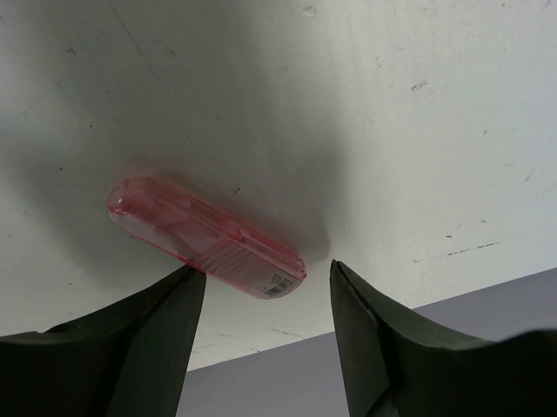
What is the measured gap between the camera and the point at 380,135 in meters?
0.11

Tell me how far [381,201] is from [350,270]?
0.04 meters

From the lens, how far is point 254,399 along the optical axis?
0.26m

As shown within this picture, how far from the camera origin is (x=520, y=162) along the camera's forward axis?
0.14 meters

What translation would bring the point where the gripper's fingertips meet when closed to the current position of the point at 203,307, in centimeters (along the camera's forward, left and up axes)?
(4.5, 3.7, -3.7)

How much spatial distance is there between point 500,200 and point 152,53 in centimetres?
15.3

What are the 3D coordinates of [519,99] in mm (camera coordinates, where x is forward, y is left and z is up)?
(110, -79, 37)

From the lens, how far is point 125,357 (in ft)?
0.25

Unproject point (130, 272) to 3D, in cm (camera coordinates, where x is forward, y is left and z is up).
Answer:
(15.5, 6.8, -2.7)

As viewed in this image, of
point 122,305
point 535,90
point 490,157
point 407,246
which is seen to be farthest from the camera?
point 407,246

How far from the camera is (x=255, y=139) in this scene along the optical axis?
108 mm

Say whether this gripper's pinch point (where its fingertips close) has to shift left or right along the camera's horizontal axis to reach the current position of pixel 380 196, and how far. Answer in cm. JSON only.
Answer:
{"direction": "right", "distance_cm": 4.8}

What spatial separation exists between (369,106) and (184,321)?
9.7 centimetres

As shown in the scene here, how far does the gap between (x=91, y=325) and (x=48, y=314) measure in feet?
0.47

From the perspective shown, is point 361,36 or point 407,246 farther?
point 407,246

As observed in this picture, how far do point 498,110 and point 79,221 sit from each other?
152mm

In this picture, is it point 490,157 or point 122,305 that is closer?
point 122,305

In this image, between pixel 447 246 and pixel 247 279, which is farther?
pixel 447 246

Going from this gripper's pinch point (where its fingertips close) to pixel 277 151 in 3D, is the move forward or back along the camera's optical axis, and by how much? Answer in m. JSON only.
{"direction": "back", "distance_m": 0.036}

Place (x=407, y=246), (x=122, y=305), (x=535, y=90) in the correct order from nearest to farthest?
(x=122, y=305) < (x=535, y=90) < (x=407, y=246)

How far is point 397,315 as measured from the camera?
7.5cm

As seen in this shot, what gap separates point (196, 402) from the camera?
27.4 cm

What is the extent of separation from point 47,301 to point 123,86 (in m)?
0.13

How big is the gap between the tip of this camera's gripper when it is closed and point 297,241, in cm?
1.6

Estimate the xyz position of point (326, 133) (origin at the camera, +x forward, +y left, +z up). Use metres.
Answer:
(0.110, -0.015, 0.026)

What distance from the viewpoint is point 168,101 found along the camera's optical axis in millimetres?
93

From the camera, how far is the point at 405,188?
0.14 metres
